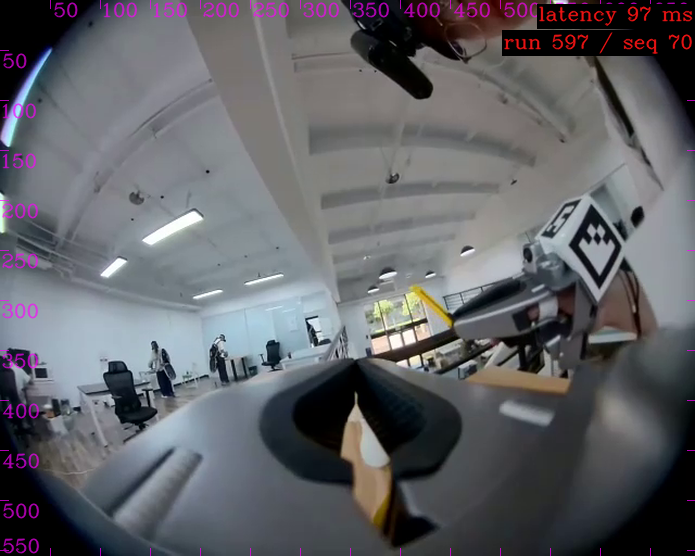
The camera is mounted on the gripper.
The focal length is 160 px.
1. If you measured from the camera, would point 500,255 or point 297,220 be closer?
point 297,220
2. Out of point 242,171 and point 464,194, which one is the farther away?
point 464,194
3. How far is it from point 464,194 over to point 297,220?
about 4.90 m
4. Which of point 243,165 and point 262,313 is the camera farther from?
point 262,313
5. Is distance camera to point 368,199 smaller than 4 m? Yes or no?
yes
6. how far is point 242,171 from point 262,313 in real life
about 4.32 m
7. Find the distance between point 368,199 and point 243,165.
about 2.47 m
